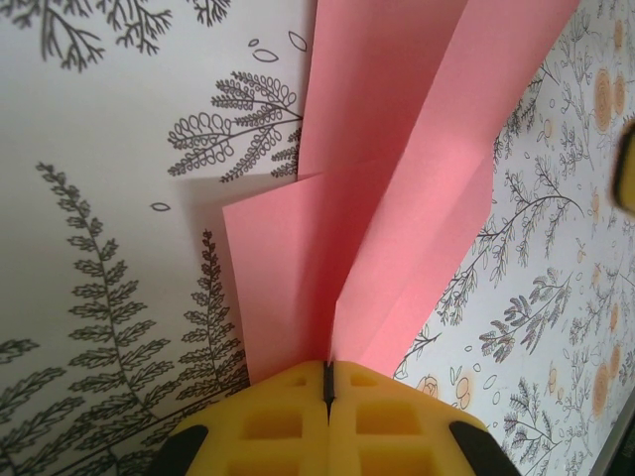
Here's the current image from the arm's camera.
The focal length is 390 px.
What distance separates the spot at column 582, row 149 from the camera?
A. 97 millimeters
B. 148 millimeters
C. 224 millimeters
C.
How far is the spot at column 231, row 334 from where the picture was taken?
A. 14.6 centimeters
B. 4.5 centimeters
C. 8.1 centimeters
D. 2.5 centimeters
C.
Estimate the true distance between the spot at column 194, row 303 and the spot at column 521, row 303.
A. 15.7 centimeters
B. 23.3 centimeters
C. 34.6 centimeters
A.
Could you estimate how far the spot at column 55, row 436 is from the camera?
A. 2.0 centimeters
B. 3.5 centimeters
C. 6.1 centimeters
C.
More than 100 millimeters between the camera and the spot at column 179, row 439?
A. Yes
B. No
B.
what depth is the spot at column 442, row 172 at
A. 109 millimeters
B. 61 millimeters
A.
